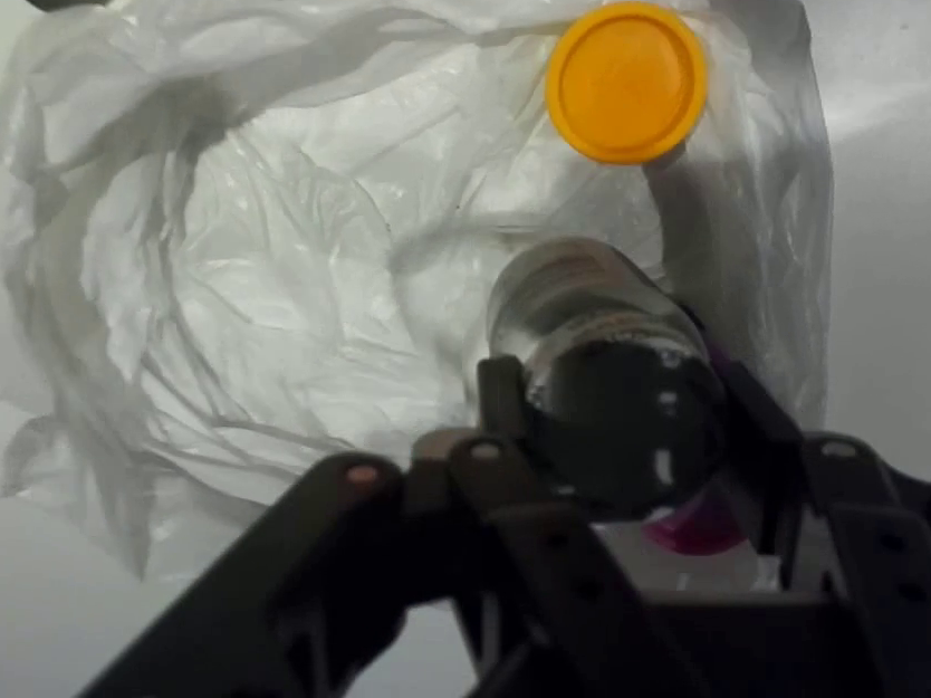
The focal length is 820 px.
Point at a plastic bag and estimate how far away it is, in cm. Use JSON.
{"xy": [307, 229], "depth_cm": 34.0}
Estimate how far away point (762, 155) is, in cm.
27.3
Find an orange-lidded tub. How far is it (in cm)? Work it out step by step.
Pixel: (626, 82)
Edges: (626, 1), (626, 164)
Apparent size = 164 − 1 = 163 px
True size ≈ 5.1 cm
Depth = focal length × true size / apparent size = 820 × 5.1 / 163 = 25.7 cm
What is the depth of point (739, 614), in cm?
9.4
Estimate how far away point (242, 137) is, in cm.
32.6
